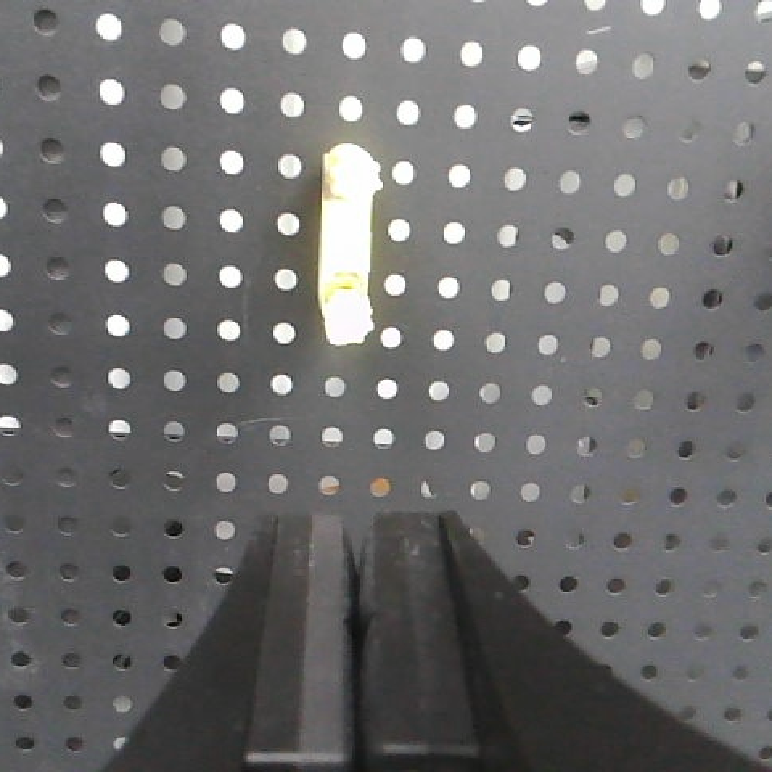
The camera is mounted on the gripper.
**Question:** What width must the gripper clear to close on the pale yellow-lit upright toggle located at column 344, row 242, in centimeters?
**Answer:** 1.3 cm

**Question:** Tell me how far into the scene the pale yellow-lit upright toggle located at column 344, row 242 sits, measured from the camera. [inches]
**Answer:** 8.3 in

